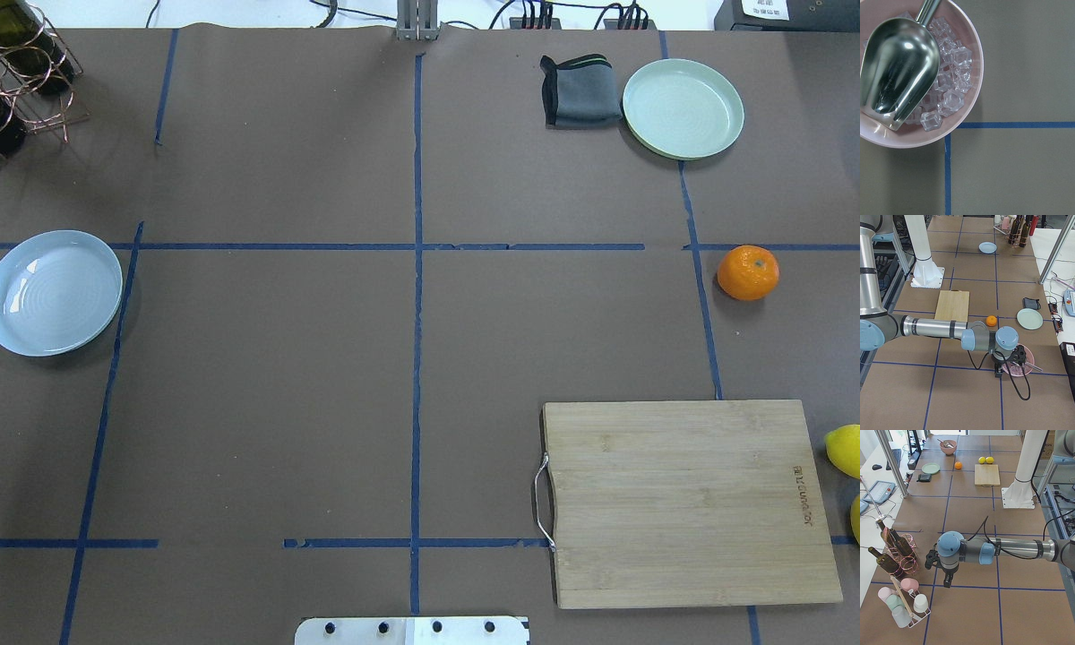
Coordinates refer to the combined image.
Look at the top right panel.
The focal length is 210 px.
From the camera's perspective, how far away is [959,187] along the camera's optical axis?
34.3 cm

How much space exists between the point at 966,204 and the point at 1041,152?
150 mm

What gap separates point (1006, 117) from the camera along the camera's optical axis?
345mm

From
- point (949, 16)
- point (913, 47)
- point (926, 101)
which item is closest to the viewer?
point (913, 47)

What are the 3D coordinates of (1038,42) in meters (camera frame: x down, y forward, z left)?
(-0.106, 0.346, -0.116)

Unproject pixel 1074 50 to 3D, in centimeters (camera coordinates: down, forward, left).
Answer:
(-9.2, 34.7, -17.4)

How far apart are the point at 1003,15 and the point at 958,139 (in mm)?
218

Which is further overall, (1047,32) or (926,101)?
(1047,32)

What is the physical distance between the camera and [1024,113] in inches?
13.60

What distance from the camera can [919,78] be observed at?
9.99 inches

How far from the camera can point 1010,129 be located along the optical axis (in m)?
0.34

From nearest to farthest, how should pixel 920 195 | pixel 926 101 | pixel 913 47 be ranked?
pixel 913 47, pixel 926 101, pixel 920 195

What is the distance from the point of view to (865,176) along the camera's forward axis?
34.2 centimetres

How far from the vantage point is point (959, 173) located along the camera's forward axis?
0.34 m

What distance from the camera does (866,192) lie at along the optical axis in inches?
13.46

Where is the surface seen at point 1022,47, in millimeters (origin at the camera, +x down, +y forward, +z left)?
(-99, 346, -90)

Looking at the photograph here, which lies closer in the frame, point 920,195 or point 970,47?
point 970,47

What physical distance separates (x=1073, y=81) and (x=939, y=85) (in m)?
0.22

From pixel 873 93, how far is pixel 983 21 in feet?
0.69

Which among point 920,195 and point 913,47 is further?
point 920,195

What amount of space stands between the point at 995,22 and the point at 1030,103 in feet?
0.48

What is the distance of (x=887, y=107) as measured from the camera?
0.27m

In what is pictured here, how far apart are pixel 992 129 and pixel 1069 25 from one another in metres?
0.21
